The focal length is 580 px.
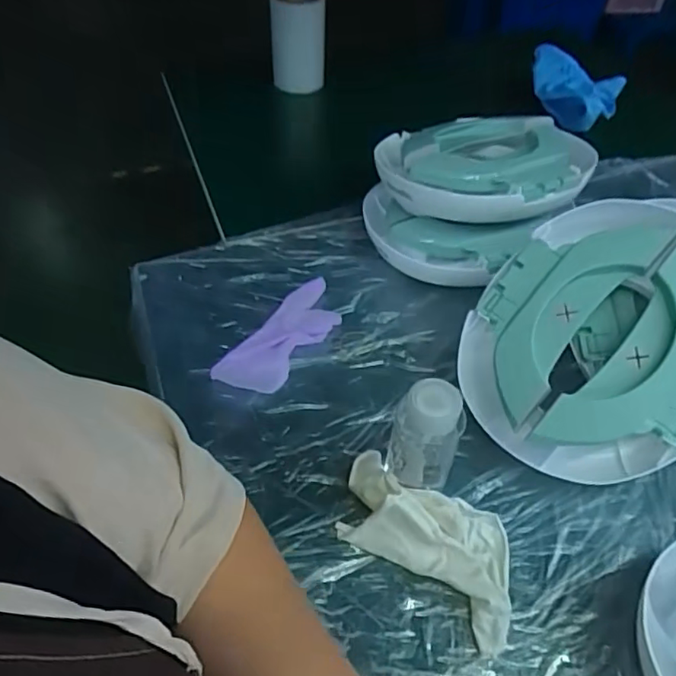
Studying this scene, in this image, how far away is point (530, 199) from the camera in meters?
0.668

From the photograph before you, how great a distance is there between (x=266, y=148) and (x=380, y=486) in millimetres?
1106

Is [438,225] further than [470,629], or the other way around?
[438,225]

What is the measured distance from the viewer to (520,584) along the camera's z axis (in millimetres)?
523

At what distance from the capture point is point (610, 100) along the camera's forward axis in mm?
1009

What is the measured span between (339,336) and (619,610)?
0.395 meters

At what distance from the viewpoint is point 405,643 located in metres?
0.487

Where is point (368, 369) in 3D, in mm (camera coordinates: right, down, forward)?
(36, 37, 678)

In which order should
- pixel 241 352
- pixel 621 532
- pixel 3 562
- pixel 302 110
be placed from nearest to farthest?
pixel 3 562 < pixel 621 532 < pixel 241 352 < pixel 302 110

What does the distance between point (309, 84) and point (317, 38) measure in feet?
0.608

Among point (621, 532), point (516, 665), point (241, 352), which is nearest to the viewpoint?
point (516, 665)

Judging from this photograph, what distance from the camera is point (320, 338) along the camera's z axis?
2.301 feet

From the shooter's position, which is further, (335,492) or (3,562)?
(335,492)

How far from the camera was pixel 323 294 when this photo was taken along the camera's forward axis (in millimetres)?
755

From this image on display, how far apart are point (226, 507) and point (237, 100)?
120.6 centimetres

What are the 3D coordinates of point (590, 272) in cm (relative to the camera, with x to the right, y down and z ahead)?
(25.3, -6.6, 58.4)

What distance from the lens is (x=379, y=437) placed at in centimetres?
62.5

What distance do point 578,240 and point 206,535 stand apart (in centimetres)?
46.6

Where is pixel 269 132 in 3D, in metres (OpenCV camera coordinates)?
(-0.165, -0.494, 1.400)

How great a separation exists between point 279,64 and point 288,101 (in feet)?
0.256

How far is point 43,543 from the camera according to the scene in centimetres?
22.4

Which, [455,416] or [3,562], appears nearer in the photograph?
[3,562]

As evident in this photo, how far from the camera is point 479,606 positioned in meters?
0.489
